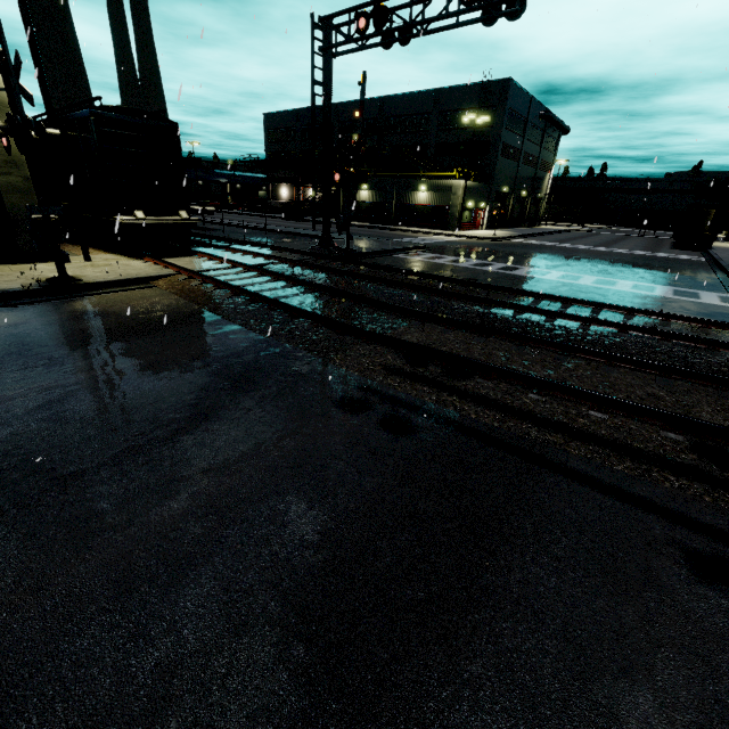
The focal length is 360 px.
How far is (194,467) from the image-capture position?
3982mm

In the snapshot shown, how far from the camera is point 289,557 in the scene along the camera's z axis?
3.04 meters

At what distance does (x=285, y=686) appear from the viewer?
224cm

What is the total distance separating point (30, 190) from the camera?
11805 millimetres

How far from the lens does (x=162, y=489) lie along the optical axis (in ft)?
12.0

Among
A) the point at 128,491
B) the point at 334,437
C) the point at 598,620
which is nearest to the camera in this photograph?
the point at 598,620

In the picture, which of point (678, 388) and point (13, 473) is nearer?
point (13, 473)

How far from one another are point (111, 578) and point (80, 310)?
831 cm

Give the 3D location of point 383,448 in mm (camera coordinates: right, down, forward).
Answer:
(230, 1024, 4457)

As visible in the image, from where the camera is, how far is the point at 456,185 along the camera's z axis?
120 ft

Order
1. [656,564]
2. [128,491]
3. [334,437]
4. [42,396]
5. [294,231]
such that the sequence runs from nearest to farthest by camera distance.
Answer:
1. [656,564]
2. [128,491]
3. [334,437]
4. [42,396]
5. [294,231]

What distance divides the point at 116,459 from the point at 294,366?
306cm

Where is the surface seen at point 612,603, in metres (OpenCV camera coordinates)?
(1.92, 1.85, 2.82)

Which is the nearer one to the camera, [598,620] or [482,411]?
[598,620]

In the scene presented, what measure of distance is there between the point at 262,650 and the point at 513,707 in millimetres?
1595

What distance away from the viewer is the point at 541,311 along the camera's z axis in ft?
31.3

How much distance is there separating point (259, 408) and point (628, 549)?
4421 mm

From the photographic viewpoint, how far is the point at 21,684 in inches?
86.2

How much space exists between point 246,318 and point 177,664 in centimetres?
721

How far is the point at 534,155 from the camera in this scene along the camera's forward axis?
1993 inches

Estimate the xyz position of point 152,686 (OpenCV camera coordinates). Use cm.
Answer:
(-129, 195, 221)

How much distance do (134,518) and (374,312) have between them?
281 inches
